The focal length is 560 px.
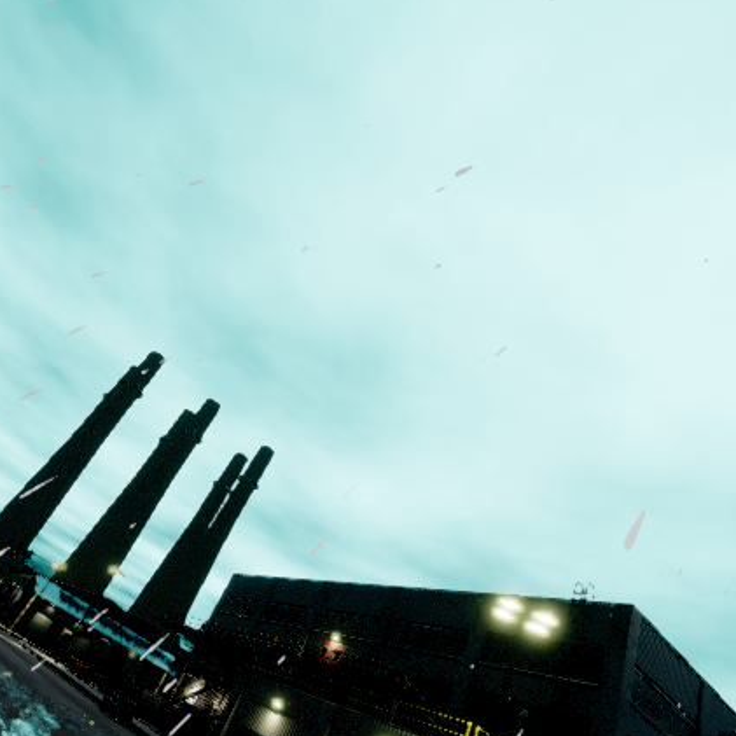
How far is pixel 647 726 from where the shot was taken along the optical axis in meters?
26.5

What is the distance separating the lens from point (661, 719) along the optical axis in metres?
27.7

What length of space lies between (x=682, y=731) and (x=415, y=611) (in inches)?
605

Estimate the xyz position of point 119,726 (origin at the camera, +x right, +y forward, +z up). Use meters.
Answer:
(-12.87, 26.30, -18.55)

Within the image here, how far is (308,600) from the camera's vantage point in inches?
1782

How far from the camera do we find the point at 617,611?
28081 millimetres

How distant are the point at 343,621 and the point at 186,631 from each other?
20.4 metres

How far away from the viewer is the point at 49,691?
23.9m

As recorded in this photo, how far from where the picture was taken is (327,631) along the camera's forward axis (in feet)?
134

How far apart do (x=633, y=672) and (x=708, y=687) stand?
8210 millimetres

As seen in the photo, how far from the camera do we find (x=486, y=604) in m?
33.3

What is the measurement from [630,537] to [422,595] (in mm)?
38979

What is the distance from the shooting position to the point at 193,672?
153 ft

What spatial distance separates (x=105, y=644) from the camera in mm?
68704

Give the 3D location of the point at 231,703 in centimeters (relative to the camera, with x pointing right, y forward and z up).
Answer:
(-776, 2927, -1891)

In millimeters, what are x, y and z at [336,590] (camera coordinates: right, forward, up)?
(-2805, 43840, -18194)
